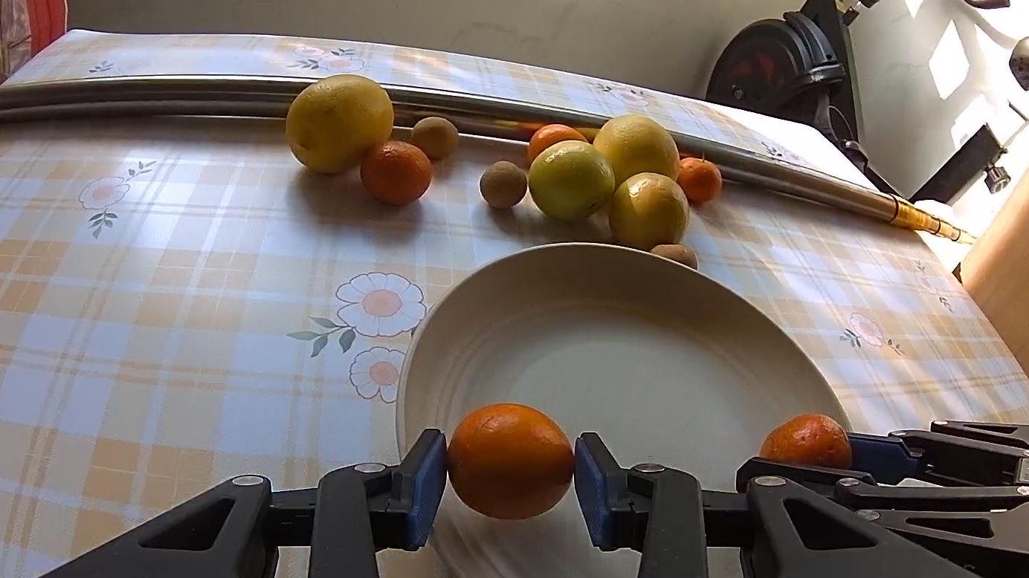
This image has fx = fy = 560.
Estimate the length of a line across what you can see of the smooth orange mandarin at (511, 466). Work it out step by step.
Actual size ~ 3.3 cm
Endpoints: (511, 403), (511, 521)
Size in pixels = 521 - 403 = 118 px
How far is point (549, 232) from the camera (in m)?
0.31
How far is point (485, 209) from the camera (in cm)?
31.0
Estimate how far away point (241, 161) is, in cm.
29.0
